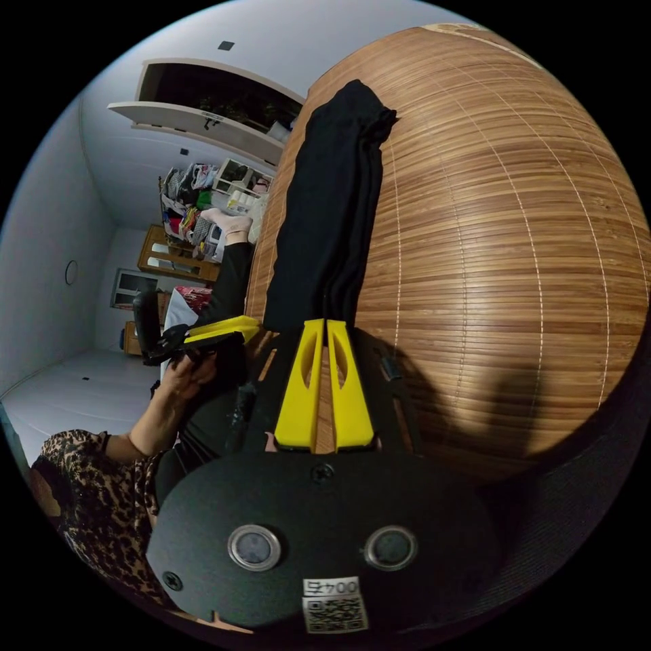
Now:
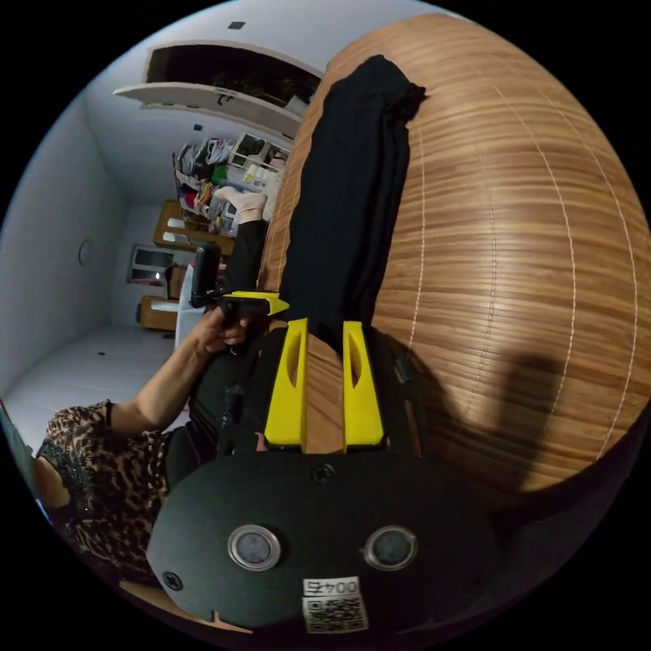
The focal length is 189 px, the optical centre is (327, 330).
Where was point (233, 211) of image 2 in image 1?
[217, 236]
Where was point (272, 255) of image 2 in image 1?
[260, 273]
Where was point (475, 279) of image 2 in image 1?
[447, 266]
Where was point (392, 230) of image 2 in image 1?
[370, 238]
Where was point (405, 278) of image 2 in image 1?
[386, 275]
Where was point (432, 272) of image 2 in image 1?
[409, 267]
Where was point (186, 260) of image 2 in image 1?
[171, 285]
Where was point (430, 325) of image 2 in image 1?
[412, 311]
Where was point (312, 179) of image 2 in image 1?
[297, 199]
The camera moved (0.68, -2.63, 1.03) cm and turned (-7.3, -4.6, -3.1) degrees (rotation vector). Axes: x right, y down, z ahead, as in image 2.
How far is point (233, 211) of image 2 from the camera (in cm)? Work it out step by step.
In image 1: (217, 236)
Lens distortion: too large to triangulate
Depth ≈ 177.1 cm
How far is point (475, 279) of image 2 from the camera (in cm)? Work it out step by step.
In image 1: (447, 266)
Lens distortion: too large to triangulate
Depth ≈ 10.4 cm
